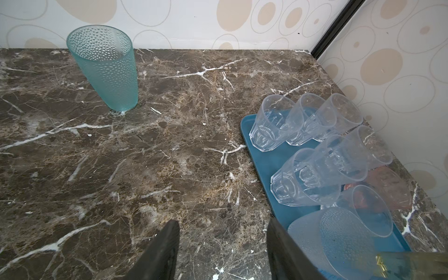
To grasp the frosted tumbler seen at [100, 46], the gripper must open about 0.080 m.
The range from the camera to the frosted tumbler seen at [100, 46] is 0.252 m.
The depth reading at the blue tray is 0.341 m.
